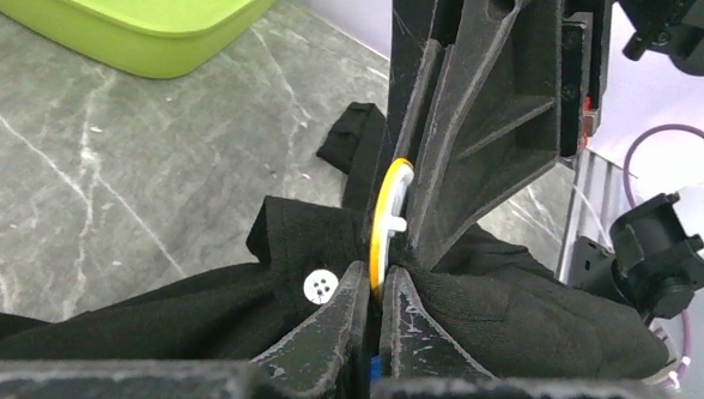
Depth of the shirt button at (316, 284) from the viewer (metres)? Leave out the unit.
0.17
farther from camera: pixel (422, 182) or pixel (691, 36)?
pixel (691, 36)
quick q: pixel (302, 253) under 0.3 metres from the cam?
yep
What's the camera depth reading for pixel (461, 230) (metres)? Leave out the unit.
0.16
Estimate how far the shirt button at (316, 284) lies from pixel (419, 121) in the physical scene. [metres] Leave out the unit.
0.06
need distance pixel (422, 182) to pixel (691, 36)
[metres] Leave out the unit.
0.17
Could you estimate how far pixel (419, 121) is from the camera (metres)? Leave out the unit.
0.16
